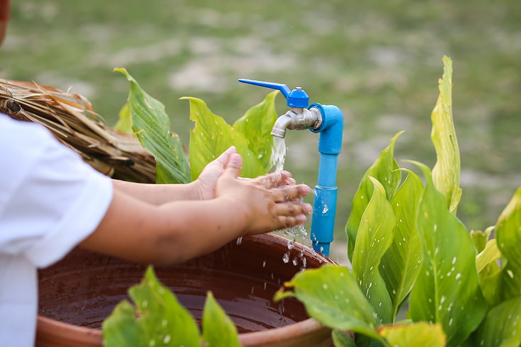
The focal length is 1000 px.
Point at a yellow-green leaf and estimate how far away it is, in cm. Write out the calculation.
Pixel: (446, 142)
Opposite edges: (443, 56), (449, 210)
Span in pixels = √((449 - 443)² + (210 - 56)²) = 154 px
True span ≈ 18.9 cm
Distance from the camera = focal length · true span / span in pixels = 1000 · 18.9 / 154 = 122.7 cm
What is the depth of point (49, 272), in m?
1.230
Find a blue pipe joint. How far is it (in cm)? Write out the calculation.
Pixel: (323, 217)
Opposite edges: (321, 252), (326, 187)
Span in pixels = √((326 - 321)² + (252 - 187)²) = 65 px
True span ≈ 8.3 cm
Distance from the camera = focal length · true span / span in pixels = 1000 · 8.3 / 65 = 127.7 cm
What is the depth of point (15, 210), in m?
0.956
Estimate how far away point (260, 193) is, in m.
1.125
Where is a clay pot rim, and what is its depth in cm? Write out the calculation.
Pixel: (244, 339)
Opposite edges: (38, 334), (337, 264)
Span in pixels = √((337 - 38)² + (334 - 264)²) = 307 px
True span ≈ 30.9 cm
Distance from the camera = focal length · true span / span in pixels = 1000 · 30.9 / 307 = 100.7 cm
